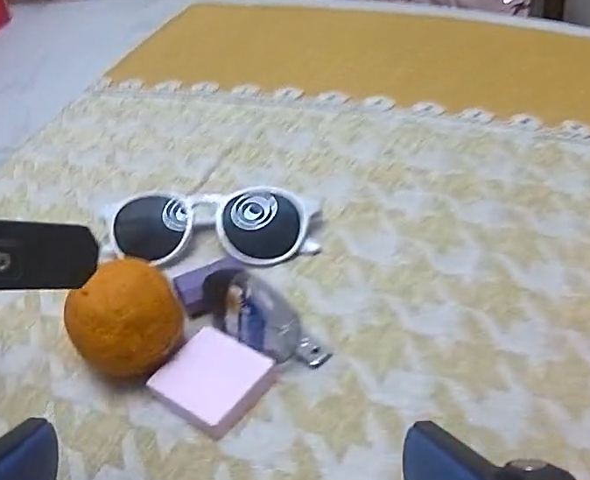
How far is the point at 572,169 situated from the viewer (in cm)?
38.8

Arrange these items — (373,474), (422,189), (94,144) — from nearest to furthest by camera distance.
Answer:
(373,474) < (422,189) < (94,144)

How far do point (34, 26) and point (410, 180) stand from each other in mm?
536

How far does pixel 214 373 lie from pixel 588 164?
0.899 ft

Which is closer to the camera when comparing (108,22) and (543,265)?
(543,265)

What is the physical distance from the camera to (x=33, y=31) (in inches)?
27.36

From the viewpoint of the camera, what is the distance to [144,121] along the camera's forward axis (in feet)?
1.589

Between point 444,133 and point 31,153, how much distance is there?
0.305 metres

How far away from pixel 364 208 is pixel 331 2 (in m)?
0.328

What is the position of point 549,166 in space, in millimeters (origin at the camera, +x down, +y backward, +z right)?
(-48, -393, 162)

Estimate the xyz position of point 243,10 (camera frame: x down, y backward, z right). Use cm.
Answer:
(-23.2, -63.1, -4.8)

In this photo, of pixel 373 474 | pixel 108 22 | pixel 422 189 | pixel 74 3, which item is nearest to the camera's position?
pixel 373 474

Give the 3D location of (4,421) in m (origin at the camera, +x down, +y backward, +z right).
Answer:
(0.087, -0.283, -0.139)

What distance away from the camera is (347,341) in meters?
0.306

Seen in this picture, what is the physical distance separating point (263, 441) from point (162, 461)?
4.4cm

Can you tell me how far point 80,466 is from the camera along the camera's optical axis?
0.263m

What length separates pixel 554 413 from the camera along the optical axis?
0.262 metres

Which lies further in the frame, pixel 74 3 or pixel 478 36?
pixel 74 3

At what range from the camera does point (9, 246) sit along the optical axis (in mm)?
163

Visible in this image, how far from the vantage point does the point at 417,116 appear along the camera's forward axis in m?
0.448

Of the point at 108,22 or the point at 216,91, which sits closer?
the point at 216,91

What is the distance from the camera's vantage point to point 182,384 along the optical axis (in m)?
0.276

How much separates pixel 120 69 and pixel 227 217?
0.278 meters
